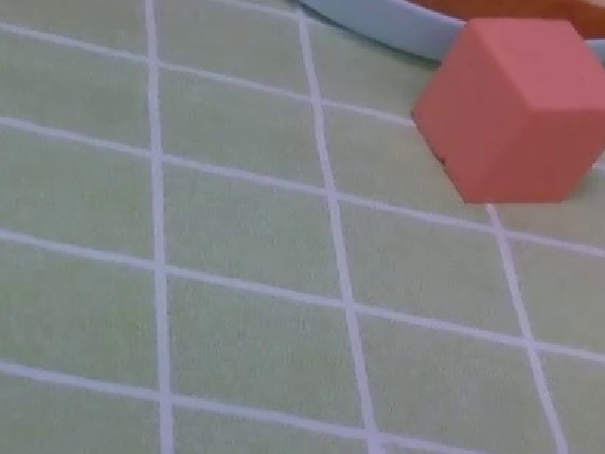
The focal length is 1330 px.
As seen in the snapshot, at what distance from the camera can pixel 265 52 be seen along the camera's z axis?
385mm

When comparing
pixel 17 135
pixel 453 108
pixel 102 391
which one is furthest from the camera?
pixel 453 108

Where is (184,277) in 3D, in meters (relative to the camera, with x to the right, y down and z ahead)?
(-0.027, 0.011, 0.306)

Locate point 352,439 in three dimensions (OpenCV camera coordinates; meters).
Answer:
(0.011, 0.046, 0.290)

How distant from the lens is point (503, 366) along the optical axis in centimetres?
32.8

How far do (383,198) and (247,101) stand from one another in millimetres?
45

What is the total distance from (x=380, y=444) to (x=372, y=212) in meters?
0.077

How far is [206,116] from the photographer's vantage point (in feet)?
1.158

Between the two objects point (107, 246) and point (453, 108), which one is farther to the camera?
point (453, 108)

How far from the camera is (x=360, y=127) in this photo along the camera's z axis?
37.7 centimetres

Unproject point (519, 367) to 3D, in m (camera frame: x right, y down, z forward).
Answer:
(0.051, 0.034, 0.331)

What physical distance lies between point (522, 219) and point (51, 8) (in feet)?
0.455

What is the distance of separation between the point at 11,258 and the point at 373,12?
0.509 ft

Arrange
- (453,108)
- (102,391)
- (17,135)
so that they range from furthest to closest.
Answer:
(453,108), (17,135), (102,391)

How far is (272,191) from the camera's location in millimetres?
342

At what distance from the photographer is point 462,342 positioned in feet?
1.077

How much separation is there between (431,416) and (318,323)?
3.3 centimetres

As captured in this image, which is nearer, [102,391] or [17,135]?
[102,391]

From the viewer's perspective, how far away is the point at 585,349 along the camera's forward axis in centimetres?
34.5

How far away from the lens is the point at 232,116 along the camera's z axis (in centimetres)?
35.7

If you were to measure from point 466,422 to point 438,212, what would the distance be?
7.2 centimetres

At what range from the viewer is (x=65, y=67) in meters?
0.345
